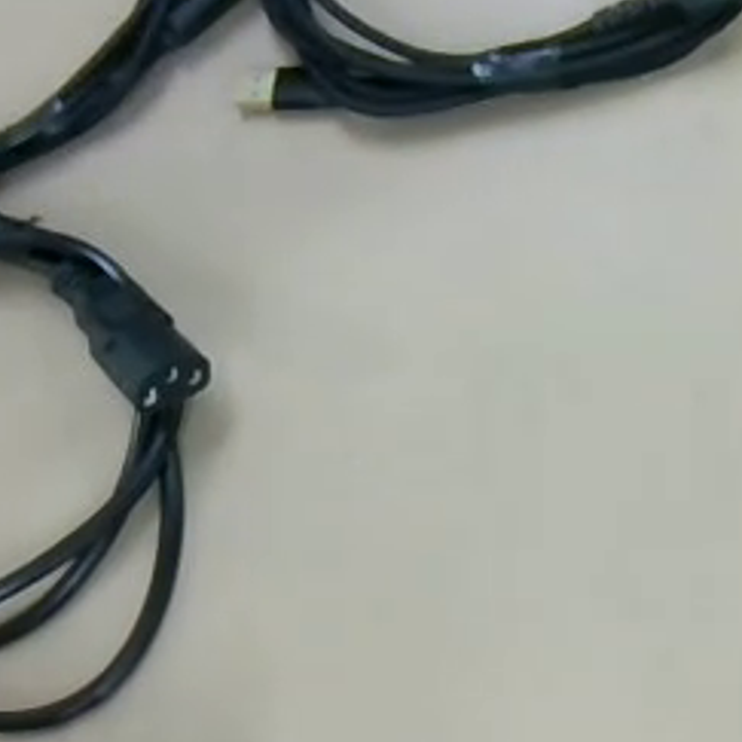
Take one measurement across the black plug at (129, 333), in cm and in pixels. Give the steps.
Real span ~ 2.3 cm
Opposite edges: (95, 363), (158, 309)
Span in pixels = sqrt((158 - 95)**2 + (363 - 309)**2) = 83 px
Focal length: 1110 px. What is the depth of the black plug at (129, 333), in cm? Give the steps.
Depth = focal length * real span / span in pixels = 1110 * 2.3 / 83 = 30.8 cm
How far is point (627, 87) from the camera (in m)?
0.30
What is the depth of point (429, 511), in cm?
30.9
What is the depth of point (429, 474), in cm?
31.0
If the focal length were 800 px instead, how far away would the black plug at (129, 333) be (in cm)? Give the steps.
Depth = focal length * real span / span in pixels = 800 * 2.3 / 83 = 22.2 cm
